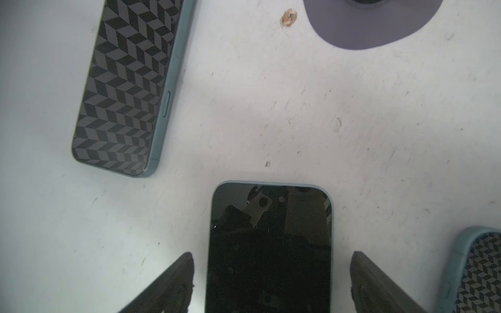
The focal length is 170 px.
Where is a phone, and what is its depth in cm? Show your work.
Location: (119, 136)
Opposite edges: (88, 71), (174, 90)
Size in the image = sqrt((174 - 88)^2 + (90 - 71)^2) = 88 px
Real size: about 6.3 cm
Distance from the camera = focal length * real size / size in the image = 170 * 6.3 / 88 = 12.2 cm
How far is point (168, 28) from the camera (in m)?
0.124
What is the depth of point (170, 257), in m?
0.117
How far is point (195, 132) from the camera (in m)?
0.123
